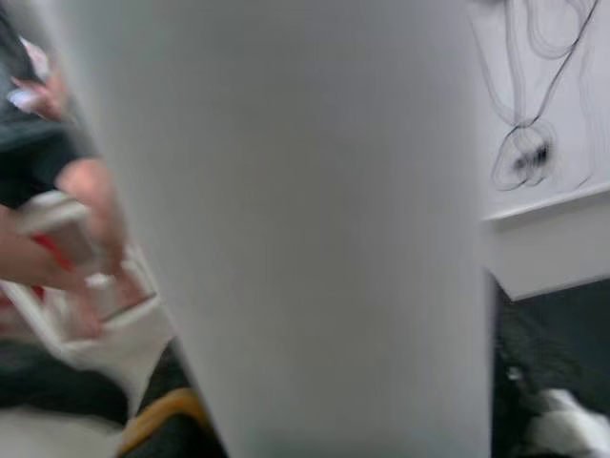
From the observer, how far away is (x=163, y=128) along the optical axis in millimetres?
47

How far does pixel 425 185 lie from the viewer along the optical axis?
50 millimetres

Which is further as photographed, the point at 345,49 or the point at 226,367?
the point at 226,367

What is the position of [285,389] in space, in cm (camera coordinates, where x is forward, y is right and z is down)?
(6.2, -0.4, 2.7)

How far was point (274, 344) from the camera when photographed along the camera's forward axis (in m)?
0.06

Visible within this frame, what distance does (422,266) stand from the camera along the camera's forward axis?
0.177 feet

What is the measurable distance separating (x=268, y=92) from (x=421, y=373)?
48 mm

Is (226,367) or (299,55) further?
(226,367)

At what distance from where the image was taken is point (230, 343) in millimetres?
61

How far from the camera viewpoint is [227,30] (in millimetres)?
42

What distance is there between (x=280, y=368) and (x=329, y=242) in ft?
0.08

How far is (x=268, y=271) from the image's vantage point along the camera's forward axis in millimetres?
53

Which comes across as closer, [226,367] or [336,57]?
[336,57]

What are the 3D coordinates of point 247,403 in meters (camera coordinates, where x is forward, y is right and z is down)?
(0.065, -0.010, 0.031)

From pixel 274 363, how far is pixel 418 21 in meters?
0.05

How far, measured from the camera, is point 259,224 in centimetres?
5.0

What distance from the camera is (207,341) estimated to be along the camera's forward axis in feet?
0.21

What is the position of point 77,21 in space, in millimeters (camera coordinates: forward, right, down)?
(44, -27, -23)

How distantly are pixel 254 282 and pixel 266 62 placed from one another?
29 millimetres

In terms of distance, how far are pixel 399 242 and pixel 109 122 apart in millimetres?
41
